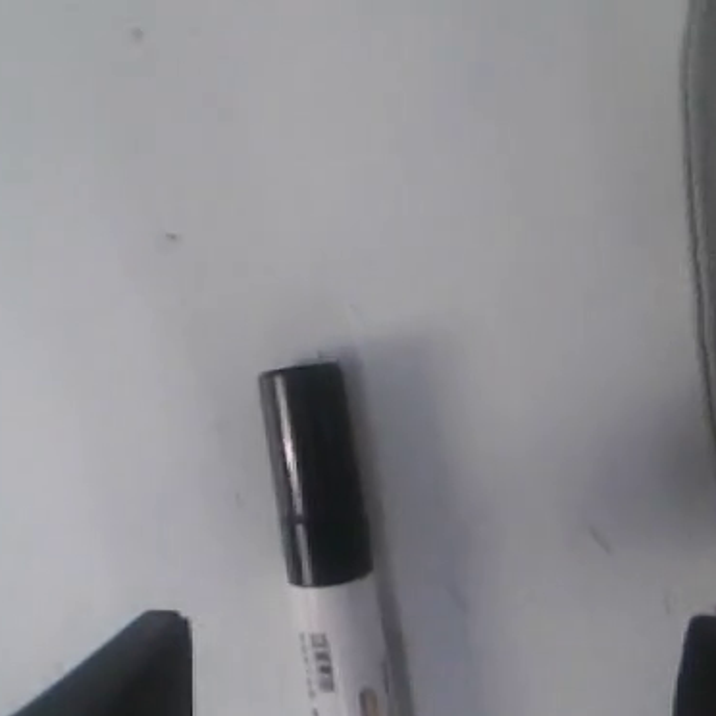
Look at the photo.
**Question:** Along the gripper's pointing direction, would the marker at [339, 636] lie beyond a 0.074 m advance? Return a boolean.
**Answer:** False

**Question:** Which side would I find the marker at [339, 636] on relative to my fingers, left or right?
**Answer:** Left

